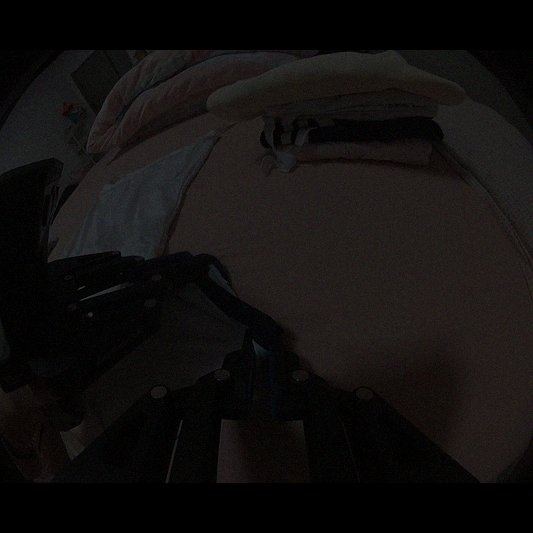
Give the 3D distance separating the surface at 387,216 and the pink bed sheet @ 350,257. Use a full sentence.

The surface at 387,216 and the pink bed sheet @ 350,257 are 6.1 centimeters apart.

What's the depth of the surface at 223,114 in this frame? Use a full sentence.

The surface at 223,114 lies at roughly 17.7 centimeters from the camera.

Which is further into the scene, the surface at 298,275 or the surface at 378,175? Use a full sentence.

Of the pair the surface at 298,275 and the surface at 378,175, the one farther out is the surface at 378,175.

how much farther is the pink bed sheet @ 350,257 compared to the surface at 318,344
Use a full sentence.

The pink bed sheet @ 350,257 is farther from the camera than the surface at 318,344 by 2.2 centimeters.

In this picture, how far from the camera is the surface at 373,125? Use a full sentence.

Looking through the camera, the surface at 373,125 is about 15.3 centimeters away.

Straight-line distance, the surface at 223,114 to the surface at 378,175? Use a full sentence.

The surface at 223,114 and the surface at 378,175 are 19.3 centimeters apart.

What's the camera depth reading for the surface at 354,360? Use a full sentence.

Measured from the camera, the surface at 354,360 is 12.3 centimeters away.

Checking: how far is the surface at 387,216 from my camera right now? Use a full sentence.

Measured from the camera, the surface at 387,216 is 16.3 centimeters away.

